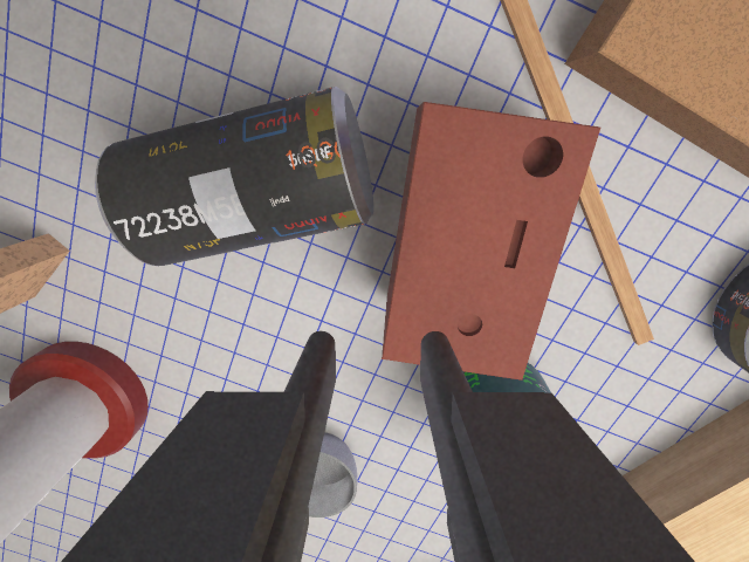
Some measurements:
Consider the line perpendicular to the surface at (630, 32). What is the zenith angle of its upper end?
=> 0°
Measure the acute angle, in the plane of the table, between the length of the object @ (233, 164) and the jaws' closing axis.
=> 12°
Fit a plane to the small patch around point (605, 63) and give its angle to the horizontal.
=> 89°
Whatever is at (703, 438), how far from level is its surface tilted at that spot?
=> 90°
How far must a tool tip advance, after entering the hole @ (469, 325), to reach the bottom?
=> 0.3 cm
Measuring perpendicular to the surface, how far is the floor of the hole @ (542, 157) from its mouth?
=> 1.3 cm
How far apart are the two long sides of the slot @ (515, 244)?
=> 0.5 cm
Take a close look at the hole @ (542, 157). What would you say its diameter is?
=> 1.5 cm
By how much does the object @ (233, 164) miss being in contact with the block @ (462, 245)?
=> 1.5 cm
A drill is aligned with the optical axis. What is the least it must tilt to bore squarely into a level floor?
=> 21°
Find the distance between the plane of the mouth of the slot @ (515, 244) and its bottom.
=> 0.5 cm
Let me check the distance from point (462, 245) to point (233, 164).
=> 10.5 cm
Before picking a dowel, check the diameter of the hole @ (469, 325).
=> 1.1 cm
